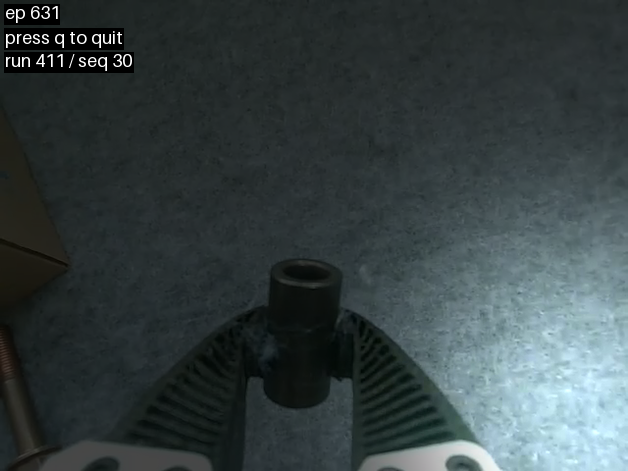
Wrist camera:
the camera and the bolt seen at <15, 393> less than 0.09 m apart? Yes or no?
no
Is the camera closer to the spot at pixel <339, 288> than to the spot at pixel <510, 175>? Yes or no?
yes
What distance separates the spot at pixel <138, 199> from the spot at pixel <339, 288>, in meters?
0.160 m
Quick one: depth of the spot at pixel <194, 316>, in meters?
0.202 m
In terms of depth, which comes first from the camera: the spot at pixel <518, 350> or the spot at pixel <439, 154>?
the spot at pixel <518, 350>
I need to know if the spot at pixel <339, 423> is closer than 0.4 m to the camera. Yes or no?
yes
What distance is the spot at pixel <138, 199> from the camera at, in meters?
0.226 m
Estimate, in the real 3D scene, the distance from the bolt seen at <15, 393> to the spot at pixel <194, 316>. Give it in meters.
0.084 m
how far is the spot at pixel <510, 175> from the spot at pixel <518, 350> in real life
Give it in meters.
0.077 m
